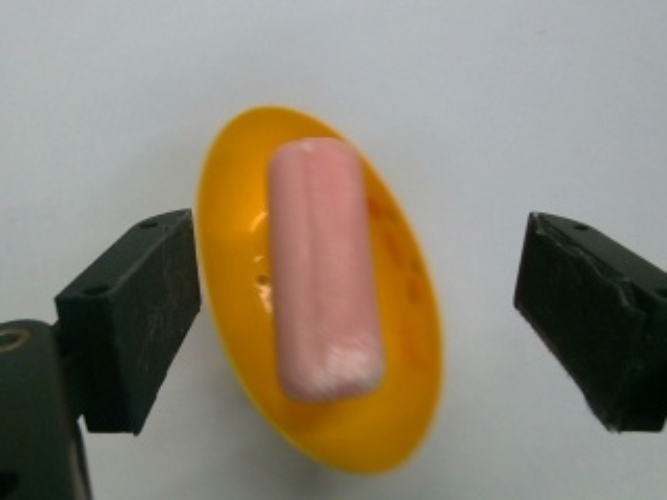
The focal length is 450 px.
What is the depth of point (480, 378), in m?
0.202
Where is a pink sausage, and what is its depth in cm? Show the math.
Position in the image: (330, 353)
Endpoints: (305, 139), (335, 398)
Apparent span = sqrt((335 - 305)^2 + (398 - 139)^2) = 261 px
True span: about 7.5 cm
Distance from the camera = focal length * true span / apparent span = 450 * 7.5 / 261 = 12.9 cm
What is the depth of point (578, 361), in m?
0.085
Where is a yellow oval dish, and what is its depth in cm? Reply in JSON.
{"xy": [357, 434], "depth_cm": 14.1}
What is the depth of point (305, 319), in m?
0.122
